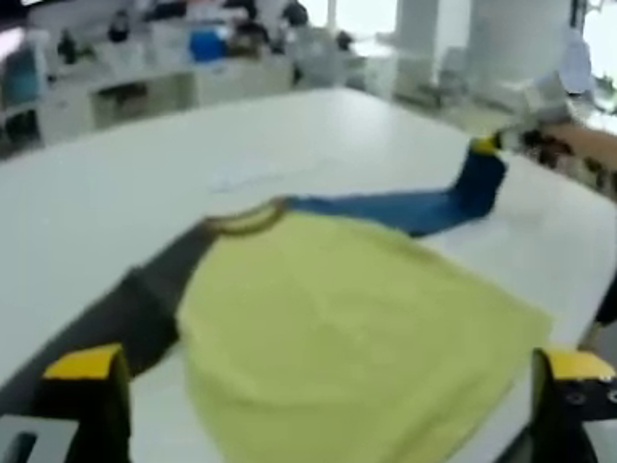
Quick one: depth of the grey sleeve at (106, 322)? Answer in a sentence.
The camera is separated from the grey sleeve at (106, 322) by 0.342 m.
The blue sleeve at (404, 209) — depth? Answer in a sentence.
The picture puts the blue sleeve at (404, 209) at a depth of 0.551 m.
Is the surface at (290, 295) nearer the camera than the surface at (429, 232), or is it the reverse? Answer in a sentence.
Of the two, the surface at (290, 295) and the surface at (429, 232), the one nearest the camera is the surface at (290, 295).
I'm wondering how far the blue sleeve at (404, 209) is from the grey sleeve at (106, 322). Answer in a sentence.
The estimated distance from the blue sleeve at (404, 209) to the grey sleeve at (106, 322) is 0.470 m.
